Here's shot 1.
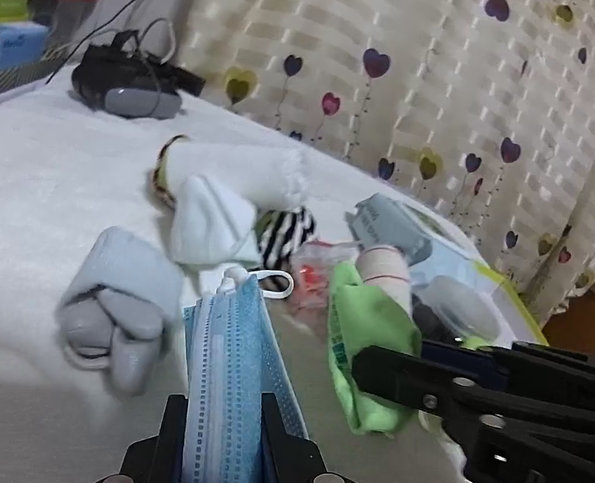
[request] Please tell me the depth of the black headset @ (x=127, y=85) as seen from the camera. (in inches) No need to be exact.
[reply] 17 in, roughly.
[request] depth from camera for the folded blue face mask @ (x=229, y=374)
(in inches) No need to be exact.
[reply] I'd say 4 in.
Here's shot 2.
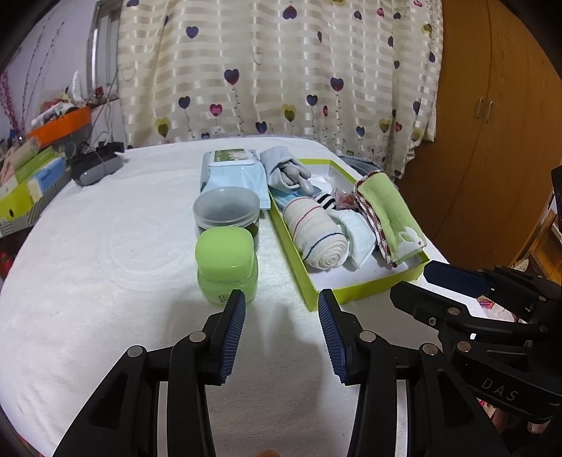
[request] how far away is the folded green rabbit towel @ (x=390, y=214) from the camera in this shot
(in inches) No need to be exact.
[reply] It's roughly 9 in from the lens.
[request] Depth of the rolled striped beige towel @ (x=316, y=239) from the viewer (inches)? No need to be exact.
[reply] Looks like 7 in.
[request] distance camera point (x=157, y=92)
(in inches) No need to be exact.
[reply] 20 in, roughly.
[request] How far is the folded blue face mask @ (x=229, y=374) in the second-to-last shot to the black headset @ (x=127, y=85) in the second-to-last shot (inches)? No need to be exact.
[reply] Straight line: 17 in.
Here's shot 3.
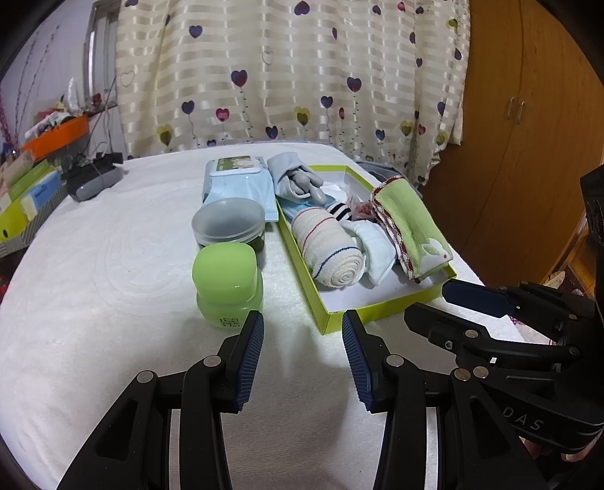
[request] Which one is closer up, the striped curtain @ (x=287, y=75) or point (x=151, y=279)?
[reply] Point (x=151, y=279) is closest.
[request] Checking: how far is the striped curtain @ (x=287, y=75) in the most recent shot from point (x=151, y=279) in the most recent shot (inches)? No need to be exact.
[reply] Looks like 29 in.
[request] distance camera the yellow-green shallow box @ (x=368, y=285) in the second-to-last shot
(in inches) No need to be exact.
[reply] It's about 7 in away.
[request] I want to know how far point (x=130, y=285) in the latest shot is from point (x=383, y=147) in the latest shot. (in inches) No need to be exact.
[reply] approx 39 in
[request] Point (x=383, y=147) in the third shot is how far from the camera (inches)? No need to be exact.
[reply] Close to 34 in.
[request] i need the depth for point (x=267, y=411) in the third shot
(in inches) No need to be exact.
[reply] The camera is 5 in from point (x=267, y=411) in the third shot.
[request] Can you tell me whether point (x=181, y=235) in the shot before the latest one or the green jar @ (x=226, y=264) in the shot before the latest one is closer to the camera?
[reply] The green jar @ (x=226, y=264) in the shot before the latest one is nearer.
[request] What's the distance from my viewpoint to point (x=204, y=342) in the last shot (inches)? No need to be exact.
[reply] 7 in.
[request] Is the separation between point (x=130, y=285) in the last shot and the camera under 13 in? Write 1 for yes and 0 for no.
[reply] 1
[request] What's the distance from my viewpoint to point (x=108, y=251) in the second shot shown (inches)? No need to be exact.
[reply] 9 in from the camera.
